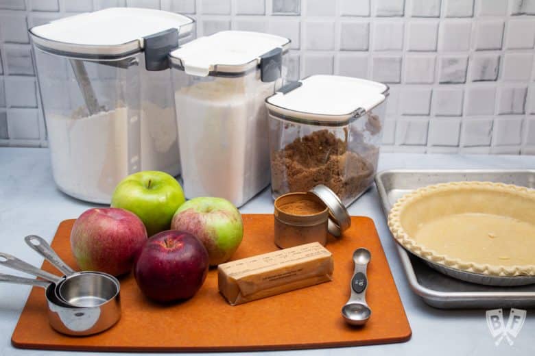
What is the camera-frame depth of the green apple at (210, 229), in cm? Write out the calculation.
Edges: (186, 200), (236, 250)
True size parallel to the image plane ≈ 10.1 cm
Apparent size = √((236 − 186)² + (250 − 200)²) = 71 px
Focal length ≈ 650 px
Distance = focal length × true size ÷ apparent size = 650 × 10.1 ÷ 71 = 92.5 cm
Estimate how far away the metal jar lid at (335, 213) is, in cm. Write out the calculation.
Edges: (318, 184), (341, 234)
True size parallel to the image plane ≈ 8.4 cm
Apparent size = √((341 − 318)² + (234 − 184)²) = 55 px
Distance = focal length × true size ÷ apparent size = 650 × 8.4 ÷ 55 = 99.3 cm
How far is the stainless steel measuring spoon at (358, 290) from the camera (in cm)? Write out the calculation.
Edges: (356, 249), (356, 326)
True size parallel to the image plane ≈ 9.8 cm
Apparent size = 326 − 249 = 77 px
Distance = focal length × true size ÷ apparent size = 650 × 9.8 ÷ 77 = 82.7 cm
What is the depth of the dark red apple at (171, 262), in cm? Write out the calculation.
Edges: (134, 267), (208, 267)
True size parallel to the image plane ≈ 9.5 cm
Apparent size = 208 − 134 = 74 px
Distance = focal length × true size ÷ apparent size = 650 × 9.5 ÷ 74 = 83.4 cm
